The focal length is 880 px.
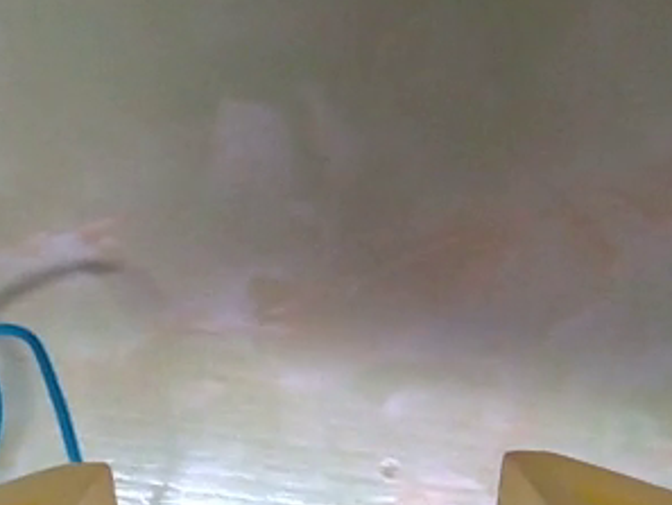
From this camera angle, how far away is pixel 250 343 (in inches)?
5.71

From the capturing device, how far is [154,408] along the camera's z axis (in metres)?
0.149

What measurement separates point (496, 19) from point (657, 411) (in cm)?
6.3

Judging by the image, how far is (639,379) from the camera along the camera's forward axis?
5.37 inches

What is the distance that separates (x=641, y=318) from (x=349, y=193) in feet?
0.155

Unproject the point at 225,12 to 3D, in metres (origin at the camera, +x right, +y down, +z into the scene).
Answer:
(-0.018, -0.038, 0.138)

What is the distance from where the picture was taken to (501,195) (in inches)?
5.33

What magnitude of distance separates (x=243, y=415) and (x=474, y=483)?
38mm

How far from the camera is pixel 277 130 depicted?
0.139 metres

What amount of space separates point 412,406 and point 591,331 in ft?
0.097

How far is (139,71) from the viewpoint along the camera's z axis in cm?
14.1

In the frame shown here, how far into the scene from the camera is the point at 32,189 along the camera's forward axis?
0.147 metres

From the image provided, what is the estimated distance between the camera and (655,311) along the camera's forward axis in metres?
0.135

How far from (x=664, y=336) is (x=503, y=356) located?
0.078 feet

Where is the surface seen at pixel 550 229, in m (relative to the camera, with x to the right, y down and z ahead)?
(0.032, -0.004, 0.135)

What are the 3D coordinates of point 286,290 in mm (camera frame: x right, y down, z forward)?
(-8, 6, 143)

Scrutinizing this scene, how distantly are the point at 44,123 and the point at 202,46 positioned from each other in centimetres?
3.1

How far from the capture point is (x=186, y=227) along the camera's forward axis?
0.144 metres
